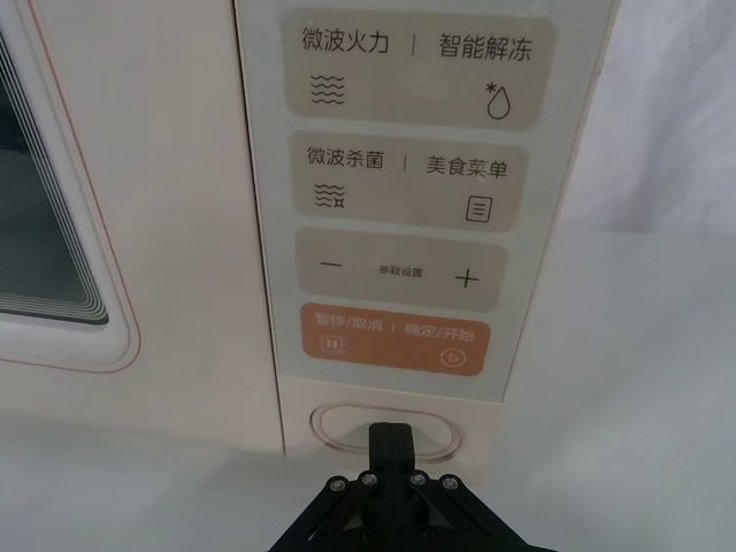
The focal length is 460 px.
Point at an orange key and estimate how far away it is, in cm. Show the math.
Pixel: (391, 336)
Edge pixels: (302, 330), (487, 350)
Size in pixels = √((487 − 302)² + (350 − 330)²) = 186 px
True size ≈ 5.9 cm
Distance = focal length × true size / size in pixels = 460 × 5.9 / 186 = 14.6 cm
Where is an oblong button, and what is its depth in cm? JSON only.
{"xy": [354, 427], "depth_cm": 17.0}
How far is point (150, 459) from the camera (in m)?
0.201
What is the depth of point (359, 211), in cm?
12.0
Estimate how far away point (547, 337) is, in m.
0.283
